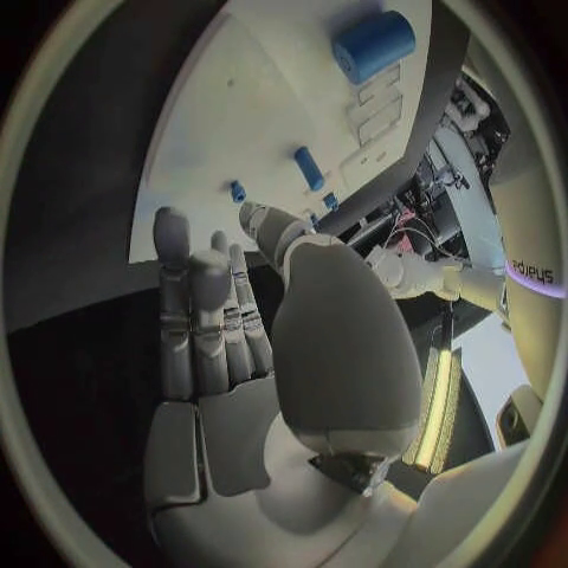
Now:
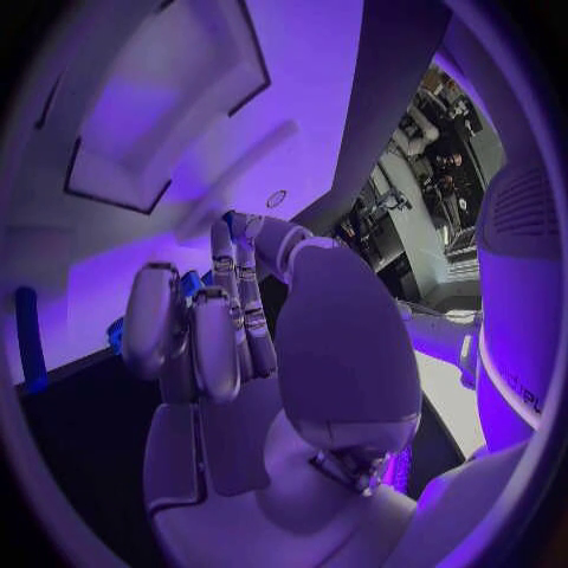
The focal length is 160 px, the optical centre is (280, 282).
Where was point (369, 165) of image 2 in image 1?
[426, 139]
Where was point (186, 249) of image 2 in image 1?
[340, 175]
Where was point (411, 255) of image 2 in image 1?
[467, 238]
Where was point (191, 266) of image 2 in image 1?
[333, 189]
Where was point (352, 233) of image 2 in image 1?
[414, 203]
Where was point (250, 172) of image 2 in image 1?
[378, 142]
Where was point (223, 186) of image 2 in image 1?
[369, 146]
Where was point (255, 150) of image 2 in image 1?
[383, 134]
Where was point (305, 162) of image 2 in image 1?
[395, 140]
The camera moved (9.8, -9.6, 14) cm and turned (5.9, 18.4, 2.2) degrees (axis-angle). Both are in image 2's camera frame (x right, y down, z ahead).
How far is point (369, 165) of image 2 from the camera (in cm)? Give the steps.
In image 1: (426, 139)
Lens distortion: too large to triangulate
Depth ≈ 23.9 cm
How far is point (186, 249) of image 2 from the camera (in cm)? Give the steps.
In image 1: (340, 175)
Lens distortion: too large to triangulate
Depth ≈ 12.8 cm
